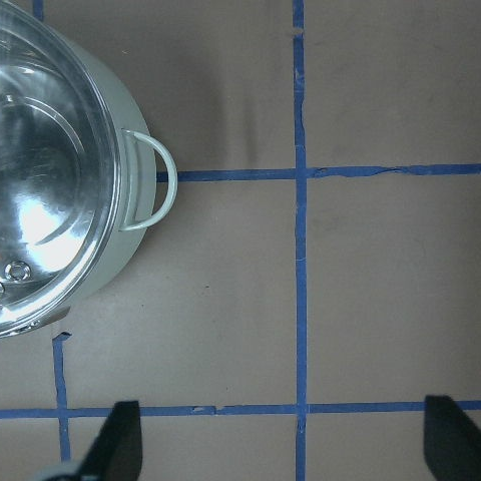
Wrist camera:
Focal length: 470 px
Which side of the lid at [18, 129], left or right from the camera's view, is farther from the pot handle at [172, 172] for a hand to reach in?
left
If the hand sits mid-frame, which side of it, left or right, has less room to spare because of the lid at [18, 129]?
left
